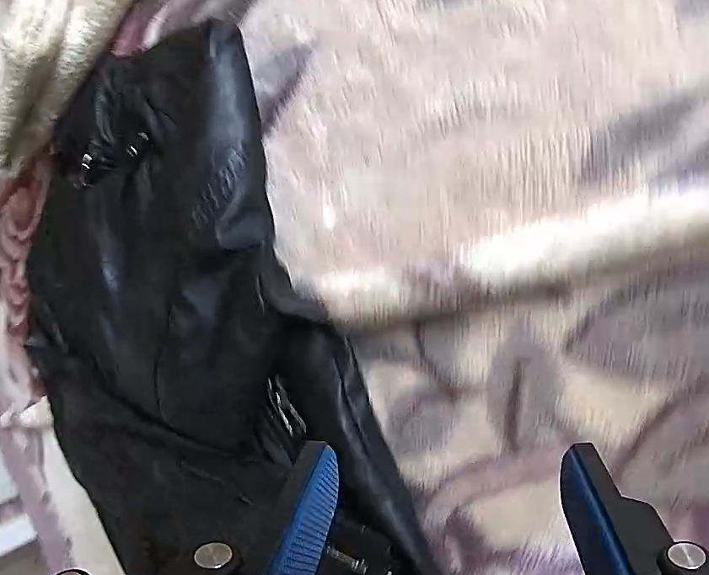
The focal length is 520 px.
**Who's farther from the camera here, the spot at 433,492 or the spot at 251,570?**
the spot at 433,492

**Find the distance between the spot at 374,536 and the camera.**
20.4 centimeters

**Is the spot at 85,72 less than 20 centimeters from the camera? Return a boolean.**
false

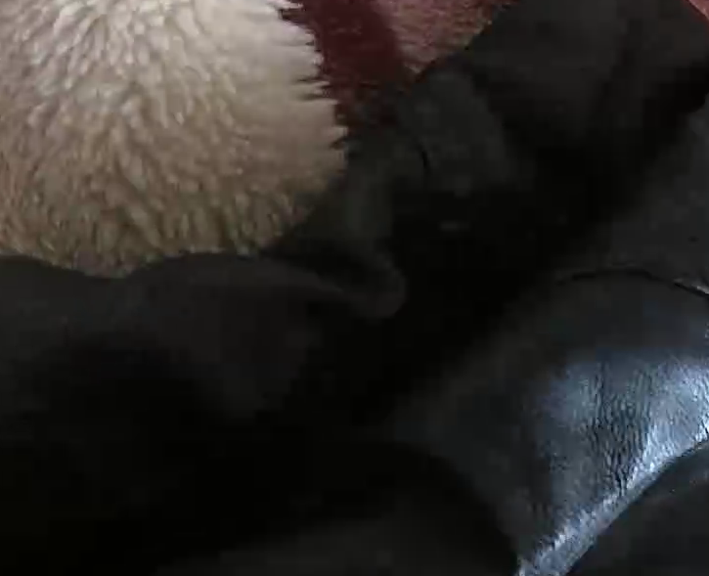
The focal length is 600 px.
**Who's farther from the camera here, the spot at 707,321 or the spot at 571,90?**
the spot at 571,90

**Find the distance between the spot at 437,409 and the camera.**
9.3 centimeters

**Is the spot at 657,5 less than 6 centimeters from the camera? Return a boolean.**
false

